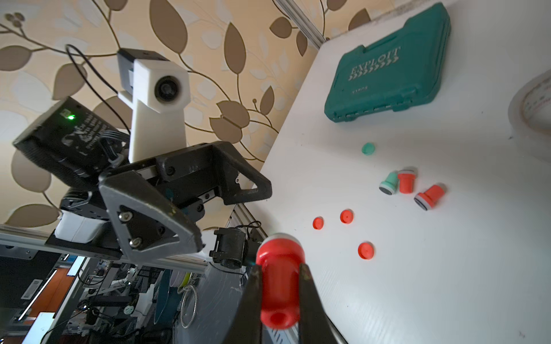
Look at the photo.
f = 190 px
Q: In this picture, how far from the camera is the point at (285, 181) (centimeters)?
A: 59cm
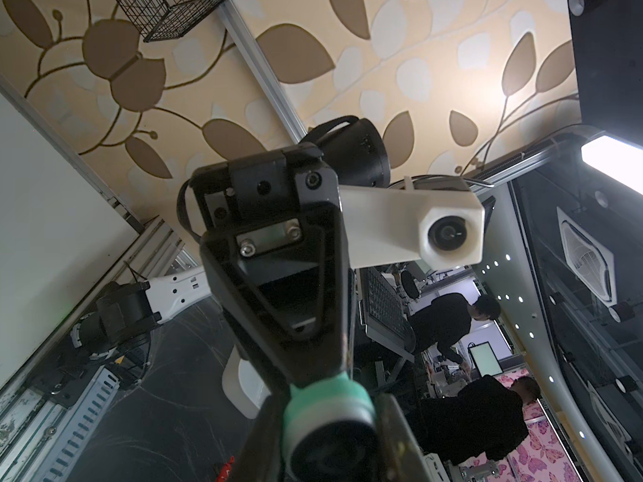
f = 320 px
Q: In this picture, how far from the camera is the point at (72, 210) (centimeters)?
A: 59cm
